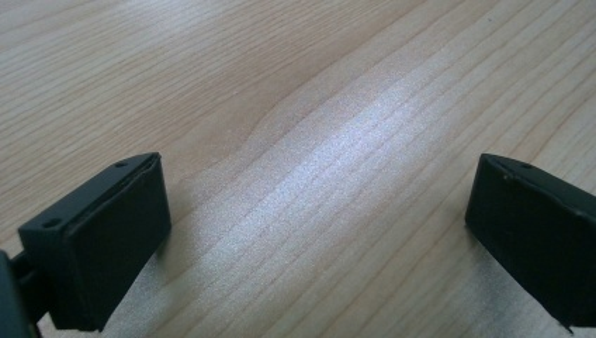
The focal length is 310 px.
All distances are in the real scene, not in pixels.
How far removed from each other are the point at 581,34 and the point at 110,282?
0.189 m

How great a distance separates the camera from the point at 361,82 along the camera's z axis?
117 millimetres

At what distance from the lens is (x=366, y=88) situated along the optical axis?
116 mm

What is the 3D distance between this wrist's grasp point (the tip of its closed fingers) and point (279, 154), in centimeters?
1.9

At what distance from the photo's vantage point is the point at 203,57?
121 millimetres

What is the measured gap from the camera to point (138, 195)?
70 millimetres

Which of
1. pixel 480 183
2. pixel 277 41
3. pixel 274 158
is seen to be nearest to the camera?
pixel 480 183

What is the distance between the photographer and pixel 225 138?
10.7 centimetres

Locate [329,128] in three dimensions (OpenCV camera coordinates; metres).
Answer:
(0.011, -0.014, 0.109)

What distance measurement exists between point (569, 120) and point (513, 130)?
0.88 inches

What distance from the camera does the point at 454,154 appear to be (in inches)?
4.16

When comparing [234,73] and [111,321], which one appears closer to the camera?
[111,321]

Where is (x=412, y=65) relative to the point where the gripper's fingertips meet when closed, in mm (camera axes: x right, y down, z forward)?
(36, -43, 9)

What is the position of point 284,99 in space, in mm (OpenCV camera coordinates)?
(-5, -26, 114)

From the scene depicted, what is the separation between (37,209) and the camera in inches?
3.80

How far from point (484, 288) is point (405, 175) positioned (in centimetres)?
4.0

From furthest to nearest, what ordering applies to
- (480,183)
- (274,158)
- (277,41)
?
(277,41)
(274,158)
(480,183)

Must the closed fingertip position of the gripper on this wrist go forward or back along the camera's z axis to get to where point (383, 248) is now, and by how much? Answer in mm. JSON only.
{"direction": "back", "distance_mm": 18}

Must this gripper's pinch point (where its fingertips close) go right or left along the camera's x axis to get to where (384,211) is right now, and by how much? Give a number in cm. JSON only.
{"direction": "right", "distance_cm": 1.8}

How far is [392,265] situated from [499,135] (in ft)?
0.205

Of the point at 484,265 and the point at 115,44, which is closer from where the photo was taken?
the point at 484,265

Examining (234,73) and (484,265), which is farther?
(234,73)

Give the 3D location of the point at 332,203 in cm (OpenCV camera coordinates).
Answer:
(1.1, 1.1, 9.8)

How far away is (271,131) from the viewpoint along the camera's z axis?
108 mm

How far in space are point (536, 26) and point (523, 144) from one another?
6.1 centimetres

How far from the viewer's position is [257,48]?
0.123m

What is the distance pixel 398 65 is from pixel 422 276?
7.9 centimetres
